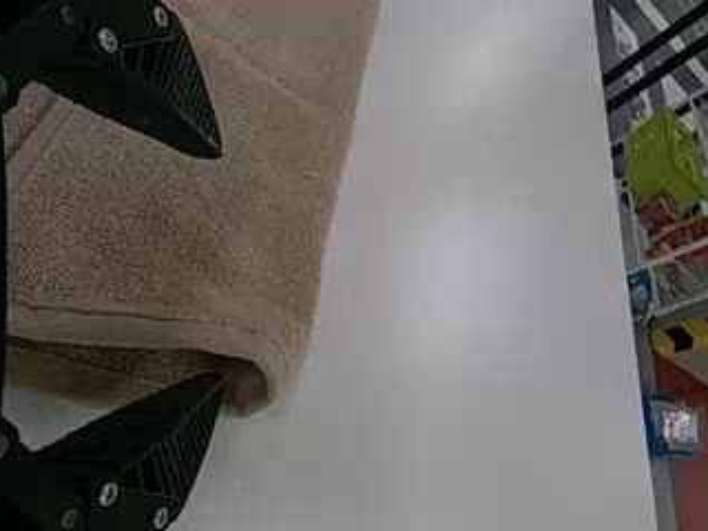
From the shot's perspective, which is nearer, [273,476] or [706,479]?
[273,476]

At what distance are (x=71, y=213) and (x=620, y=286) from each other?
0.47 m

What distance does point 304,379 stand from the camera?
24.6 centimetres

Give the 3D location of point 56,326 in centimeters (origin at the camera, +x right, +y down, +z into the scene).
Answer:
(-10.8, 2.2, 18.8)

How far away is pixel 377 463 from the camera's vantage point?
0.817 feet

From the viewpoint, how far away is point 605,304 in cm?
43.3

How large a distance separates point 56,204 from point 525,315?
0.994 ft

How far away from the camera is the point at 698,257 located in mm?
1484

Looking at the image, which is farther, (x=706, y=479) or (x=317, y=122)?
(x=706, y=479)

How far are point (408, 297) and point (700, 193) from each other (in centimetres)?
175.6

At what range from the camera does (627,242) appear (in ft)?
6.40

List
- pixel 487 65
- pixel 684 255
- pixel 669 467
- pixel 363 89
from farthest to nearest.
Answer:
pixel 669 467, pixel 684 255, pixel 487 65, pixel 363 89

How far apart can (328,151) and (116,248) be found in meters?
0.14

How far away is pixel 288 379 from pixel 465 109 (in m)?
0.31

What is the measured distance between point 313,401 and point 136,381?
0.08 meters

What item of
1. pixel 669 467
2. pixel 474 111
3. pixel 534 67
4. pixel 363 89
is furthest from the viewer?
pixel 669 467

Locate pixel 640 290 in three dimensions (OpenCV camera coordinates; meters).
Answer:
(0.968, 0.086, 1.519)

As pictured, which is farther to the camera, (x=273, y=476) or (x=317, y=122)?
(x=317, y=122)

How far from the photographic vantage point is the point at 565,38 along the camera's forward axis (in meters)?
0.65

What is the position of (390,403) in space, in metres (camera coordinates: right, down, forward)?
(0.021, 0.077, 0.267)

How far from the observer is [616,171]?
7.929ft

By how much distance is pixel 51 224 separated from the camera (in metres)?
0.21

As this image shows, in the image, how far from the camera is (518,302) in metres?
0.36
